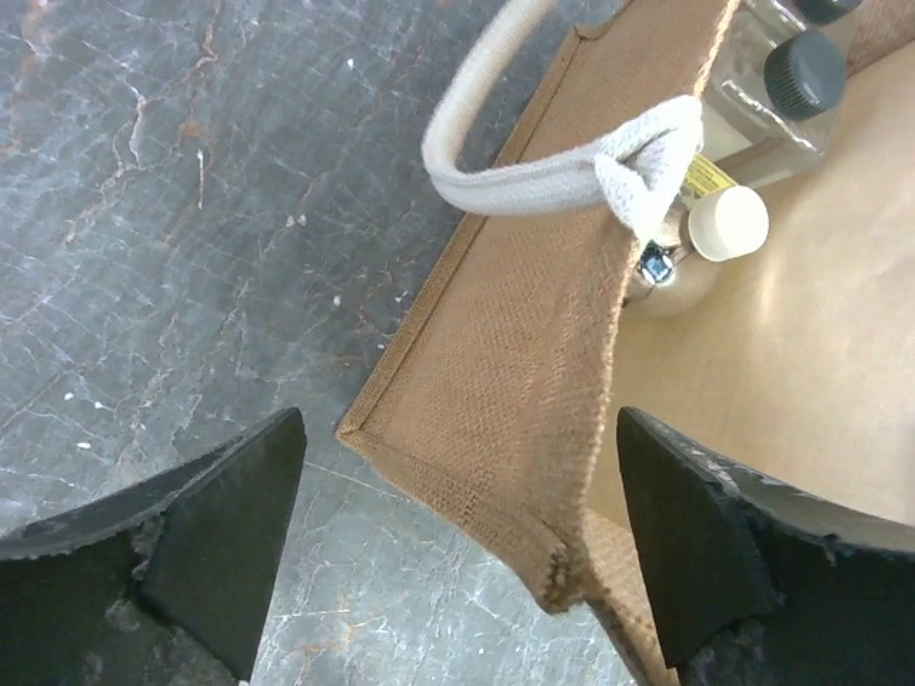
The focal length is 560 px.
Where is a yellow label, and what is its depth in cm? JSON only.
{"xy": [706, 179], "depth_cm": 29.2}
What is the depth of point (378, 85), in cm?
35.4
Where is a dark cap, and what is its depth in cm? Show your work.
Position in the image: (805, 75)
Opposite edges: (767, 92), (843, 58)
Apparent span = sqrt((843 - 767)^2 + (92 - 58)^2) = 83 px
Actual span ≈ 3.6 cm
Depth = focal length * actual span / apparent span = 560 * 3.6 / 83 = 24.3 cm
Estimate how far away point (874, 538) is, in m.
0.065
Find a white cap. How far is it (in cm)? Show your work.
Position in the image: (729, 220)
Opposite edges: (689, 236), (767, 211)
Apparent span = sqrt((767 - 689)^2 + (236 - 211)^2) = 82 px
Actual span ≈ 3.4 cm
Depth = focal length * actual span / apparent span = 560 * 3.4 / 82 = 23.2 cm
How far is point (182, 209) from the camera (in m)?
0.309
